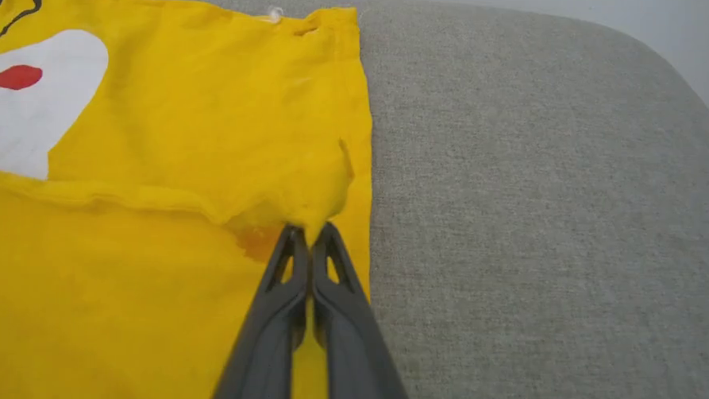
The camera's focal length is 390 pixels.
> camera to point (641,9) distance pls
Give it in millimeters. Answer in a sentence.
The camera is 477 mm from point (641,9).
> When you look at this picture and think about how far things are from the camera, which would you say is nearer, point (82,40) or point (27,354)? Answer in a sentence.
Point (27,354) is nearer.
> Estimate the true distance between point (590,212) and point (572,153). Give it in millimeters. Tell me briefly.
Approximately 42 mm.
